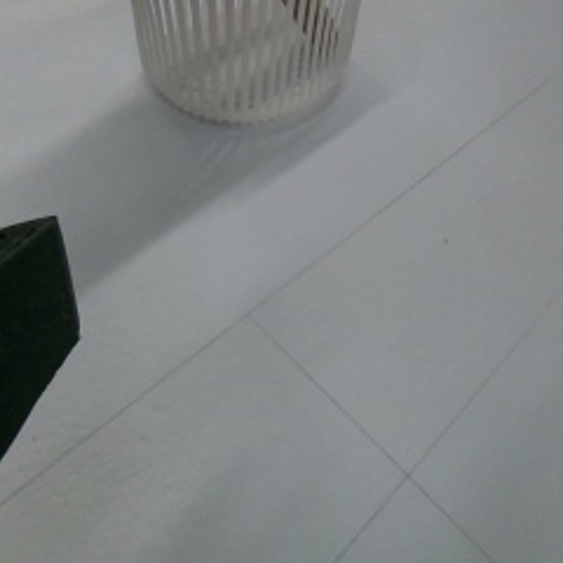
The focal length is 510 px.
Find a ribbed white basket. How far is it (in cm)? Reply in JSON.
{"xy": [245, 57], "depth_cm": 24.4}
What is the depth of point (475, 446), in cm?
20.8
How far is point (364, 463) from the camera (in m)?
0.199
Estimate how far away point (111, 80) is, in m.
0.292
